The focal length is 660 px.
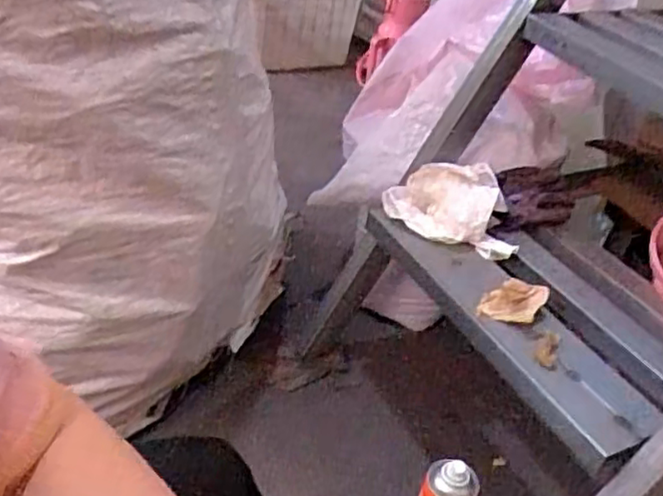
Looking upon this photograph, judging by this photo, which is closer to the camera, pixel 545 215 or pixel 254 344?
pixel 545 215

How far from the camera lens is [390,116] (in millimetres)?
1190

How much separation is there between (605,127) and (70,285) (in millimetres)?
880

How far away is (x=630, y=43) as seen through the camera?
0.93 meters

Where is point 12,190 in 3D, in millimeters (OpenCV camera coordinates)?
(-346, -62, 718)

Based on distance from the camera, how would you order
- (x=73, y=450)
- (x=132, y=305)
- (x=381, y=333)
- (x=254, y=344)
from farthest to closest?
(x=381, y=333), (x=254, y=344), (x=132, y=305), (x=73, y=450)

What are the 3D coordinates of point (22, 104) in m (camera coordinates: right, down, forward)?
(-0.319, -0.148, 0.683)

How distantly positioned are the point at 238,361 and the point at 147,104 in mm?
522

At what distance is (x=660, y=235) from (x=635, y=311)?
15.9 cm

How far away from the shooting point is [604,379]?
782mm

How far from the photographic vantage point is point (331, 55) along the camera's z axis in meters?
2.44

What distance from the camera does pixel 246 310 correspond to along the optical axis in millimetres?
1144

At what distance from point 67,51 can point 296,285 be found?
0.64 metres

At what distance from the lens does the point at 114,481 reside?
311mm

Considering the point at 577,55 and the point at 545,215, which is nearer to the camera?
the point at 577,55

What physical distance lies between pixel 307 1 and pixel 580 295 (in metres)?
2.11

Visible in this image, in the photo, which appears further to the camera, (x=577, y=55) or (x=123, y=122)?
(x=577, y=55)

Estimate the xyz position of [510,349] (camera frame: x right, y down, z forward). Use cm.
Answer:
(22.0, 12.5, 81.7)

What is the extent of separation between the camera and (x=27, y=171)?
0.72 metres

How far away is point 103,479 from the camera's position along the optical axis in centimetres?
30.9

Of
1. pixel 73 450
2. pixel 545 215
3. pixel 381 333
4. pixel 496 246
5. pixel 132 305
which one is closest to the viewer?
pixel 73 450

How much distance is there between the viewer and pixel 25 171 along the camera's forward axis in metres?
0.72

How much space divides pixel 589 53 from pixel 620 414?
517 mm
